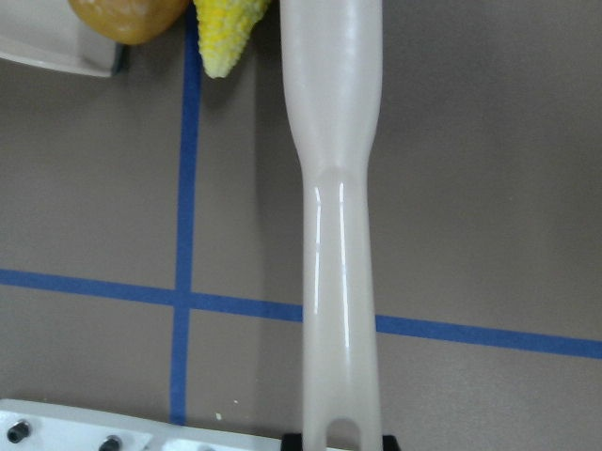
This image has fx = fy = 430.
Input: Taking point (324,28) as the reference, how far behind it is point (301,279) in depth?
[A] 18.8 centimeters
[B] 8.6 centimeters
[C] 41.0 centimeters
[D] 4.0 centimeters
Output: B
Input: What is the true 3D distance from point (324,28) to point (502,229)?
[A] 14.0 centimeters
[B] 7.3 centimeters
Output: A
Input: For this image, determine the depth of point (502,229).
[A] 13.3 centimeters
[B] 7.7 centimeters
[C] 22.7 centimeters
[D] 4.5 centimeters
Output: C
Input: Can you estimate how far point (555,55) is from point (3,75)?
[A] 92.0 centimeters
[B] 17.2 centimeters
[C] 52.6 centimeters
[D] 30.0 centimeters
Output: D
